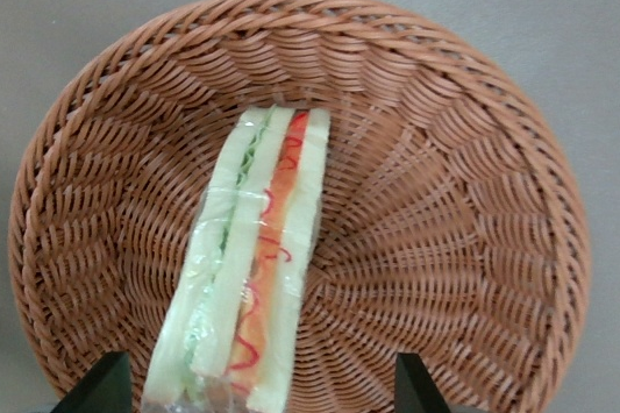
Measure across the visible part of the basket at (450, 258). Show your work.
True span ≈ 28.2 cm
Opposite edges: (9, 237), (586, 237)
Span in the image = 586 - 9 = 577 px
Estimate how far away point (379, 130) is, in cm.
24.0
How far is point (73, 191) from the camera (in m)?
0.238
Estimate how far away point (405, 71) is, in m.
0.201
